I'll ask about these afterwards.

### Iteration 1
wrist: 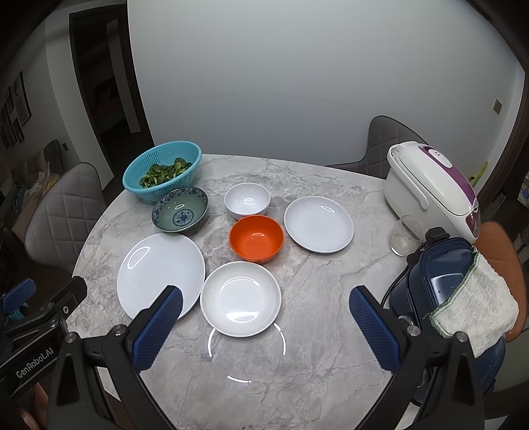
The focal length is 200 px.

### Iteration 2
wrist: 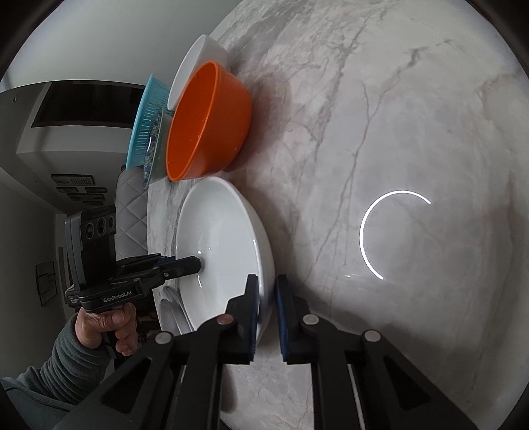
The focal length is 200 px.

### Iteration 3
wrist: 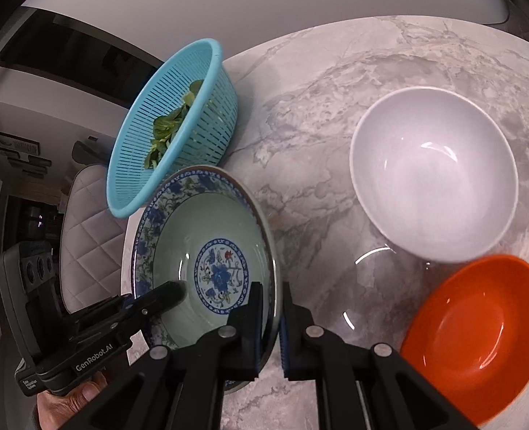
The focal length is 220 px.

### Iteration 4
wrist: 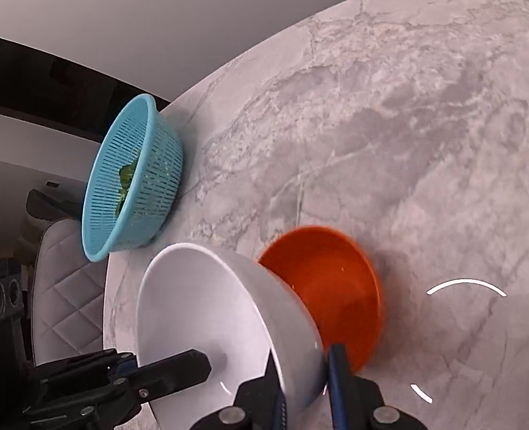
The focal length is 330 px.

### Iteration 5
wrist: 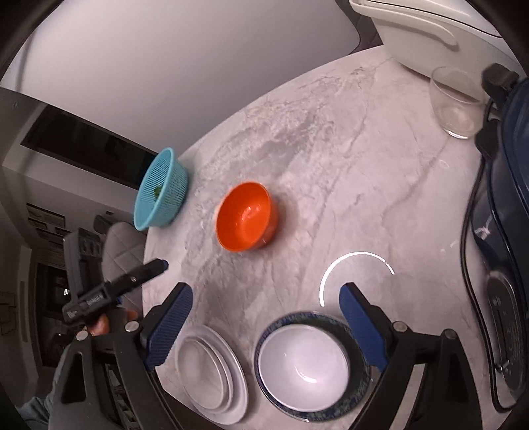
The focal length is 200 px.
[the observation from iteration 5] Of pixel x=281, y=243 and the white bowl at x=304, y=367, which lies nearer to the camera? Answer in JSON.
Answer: {"result": "white bowl at x=304, y=367"}

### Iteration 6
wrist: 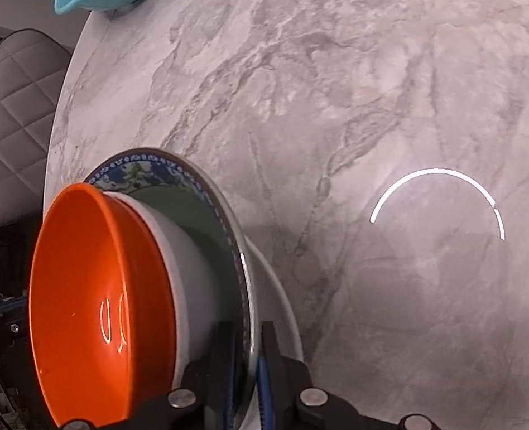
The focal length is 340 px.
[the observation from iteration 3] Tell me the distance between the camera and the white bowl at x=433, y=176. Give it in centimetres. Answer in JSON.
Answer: {"result_cm": 13.1}
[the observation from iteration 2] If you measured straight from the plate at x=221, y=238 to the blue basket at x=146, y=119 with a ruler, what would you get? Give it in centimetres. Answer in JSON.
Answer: {"result_cm": 32.0}
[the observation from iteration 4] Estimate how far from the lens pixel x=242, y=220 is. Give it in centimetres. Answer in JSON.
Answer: {"result_cm": 34.2}
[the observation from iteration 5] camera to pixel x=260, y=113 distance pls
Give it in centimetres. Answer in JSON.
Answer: {"result_cm": 42.6}
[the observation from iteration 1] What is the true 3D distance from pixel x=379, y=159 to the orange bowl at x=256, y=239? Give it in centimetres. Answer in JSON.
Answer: {"result_cm": 78.4}
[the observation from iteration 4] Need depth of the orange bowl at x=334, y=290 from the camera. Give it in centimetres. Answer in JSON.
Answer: {"result_cm": 23.5}
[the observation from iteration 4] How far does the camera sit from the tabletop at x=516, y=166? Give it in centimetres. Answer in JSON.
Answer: {"result_cm": 17.1}
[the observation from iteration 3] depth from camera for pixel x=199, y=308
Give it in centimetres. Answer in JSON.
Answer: {"result_cm": 16.7}
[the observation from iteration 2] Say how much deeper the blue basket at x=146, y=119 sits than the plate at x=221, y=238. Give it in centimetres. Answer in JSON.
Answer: {"result_cm": 12.4}
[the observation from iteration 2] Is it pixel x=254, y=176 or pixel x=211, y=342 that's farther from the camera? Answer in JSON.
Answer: {"result": "pixel x=254, y=176"}
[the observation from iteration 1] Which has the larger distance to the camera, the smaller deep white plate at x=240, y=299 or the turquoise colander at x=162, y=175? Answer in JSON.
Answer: {"result": "turquoise colander"}
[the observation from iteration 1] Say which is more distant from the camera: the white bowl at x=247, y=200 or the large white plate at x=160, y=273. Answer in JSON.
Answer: {"result": "white bowl"}
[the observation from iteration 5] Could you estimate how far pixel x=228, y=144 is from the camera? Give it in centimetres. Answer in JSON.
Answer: {"result_cm": 46.8}
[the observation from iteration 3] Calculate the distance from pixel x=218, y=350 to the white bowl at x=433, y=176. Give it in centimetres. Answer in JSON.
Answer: {"result_cm": 17.6}
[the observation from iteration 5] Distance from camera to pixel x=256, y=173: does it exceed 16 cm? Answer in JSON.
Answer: {"result": true}
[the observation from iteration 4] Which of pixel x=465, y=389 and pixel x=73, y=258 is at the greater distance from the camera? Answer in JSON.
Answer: {"result": "pixel x=73, y=258"}
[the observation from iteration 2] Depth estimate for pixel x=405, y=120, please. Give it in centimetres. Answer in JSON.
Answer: {"result_cm": 6.7}
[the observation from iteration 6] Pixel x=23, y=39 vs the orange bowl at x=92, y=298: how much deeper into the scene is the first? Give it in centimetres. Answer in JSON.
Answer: {"result_cm": 40.1}
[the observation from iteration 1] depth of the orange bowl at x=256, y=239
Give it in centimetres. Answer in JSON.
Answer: {"result_cm": 44.8}
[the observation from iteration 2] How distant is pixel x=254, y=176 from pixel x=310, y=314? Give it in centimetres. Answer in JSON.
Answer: {"result_cm": 10.8}
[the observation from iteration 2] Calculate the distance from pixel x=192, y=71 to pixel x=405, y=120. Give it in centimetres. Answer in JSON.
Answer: {"result_cm": 19.1}
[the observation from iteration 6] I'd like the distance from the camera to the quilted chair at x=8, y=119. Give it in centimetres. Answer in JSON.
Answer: {"result_cm": 59.8}
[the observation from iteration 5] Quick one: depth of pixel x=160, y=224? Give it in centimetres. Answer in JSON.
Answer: {"result_cm": 51.1}
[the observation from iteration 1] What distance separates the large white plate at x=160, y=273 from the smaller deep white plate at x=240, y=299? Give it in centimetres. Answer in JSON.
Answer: {"result_cm": 19.1}
